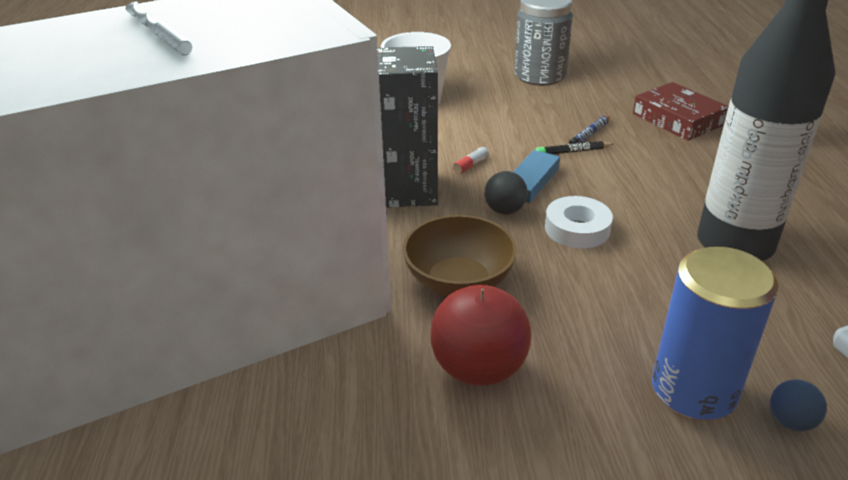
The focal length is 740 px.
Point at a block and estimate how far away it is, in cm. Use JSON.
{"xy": [537, 171], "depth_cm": 83.0}
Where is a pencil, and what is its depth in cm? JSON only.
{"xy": [574, 147], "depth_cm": 89.1}
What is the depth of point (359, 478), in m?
0.529
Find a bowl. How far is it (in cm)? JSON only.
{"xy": [459, 253], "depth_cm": 72.8}
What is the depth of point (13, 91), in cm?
45.4
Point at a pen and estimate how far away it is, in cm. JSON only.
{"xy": [589, 130], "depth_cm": 92.0}
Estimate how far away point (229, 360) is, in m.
0.607
